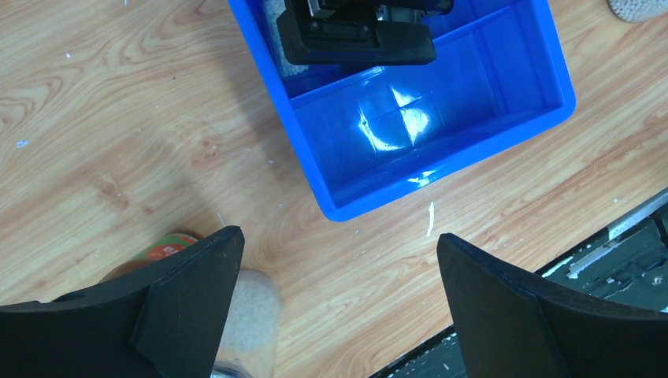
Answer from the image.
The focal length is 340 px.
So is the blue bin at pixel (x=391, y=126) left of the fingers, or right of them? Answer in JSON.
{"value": "right"}

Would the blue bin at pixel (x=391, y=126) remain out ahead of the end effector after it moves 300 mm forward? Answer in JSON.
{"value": false}

